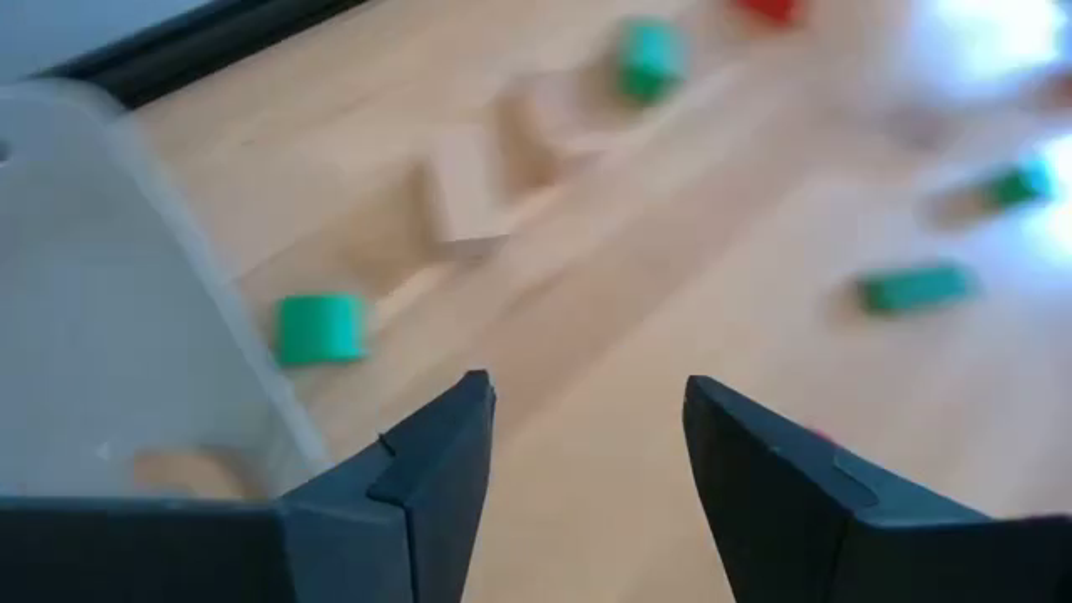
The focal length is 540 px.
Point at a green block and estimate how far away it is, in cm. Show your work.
Location: (319, 329)
Endpoints: (274, 332), (364, 328)
Size in pixels = √((364 − 274)² + (332 − 328)²) = 90 px
Actual size ≈ 3.9 cm
Depth = focal length × actual size / size in pixels = 540 × 3.9 / 90 = 23.4 cm
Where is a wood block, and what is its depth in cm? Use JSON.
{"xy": [175, 474], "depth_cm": 21.4}
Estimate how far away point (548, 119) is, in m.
0.307
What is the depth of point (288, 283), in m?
0.264
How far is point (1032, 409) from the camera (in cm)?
35.9
